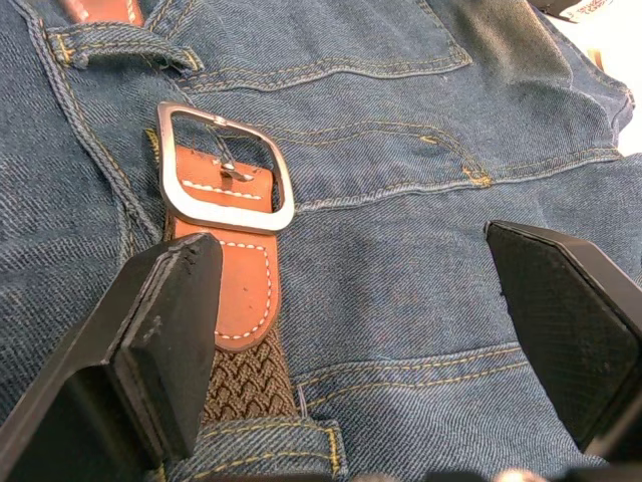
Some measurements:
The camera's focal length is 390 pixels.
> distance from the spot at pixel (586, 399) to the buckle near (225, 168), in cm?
10.7 cm
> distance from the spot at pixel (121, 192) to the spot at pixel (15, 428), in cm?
7.4 cm
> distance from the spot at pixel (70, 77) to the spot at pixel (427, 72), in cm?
17.2 cm
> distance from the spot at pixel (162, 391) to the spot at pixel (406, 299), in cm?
9.2 cm
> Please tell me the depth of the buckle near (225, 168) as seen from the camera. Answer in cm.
12.4 cm
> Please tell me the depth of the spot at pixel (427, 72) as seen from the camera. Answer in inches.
8.6 in
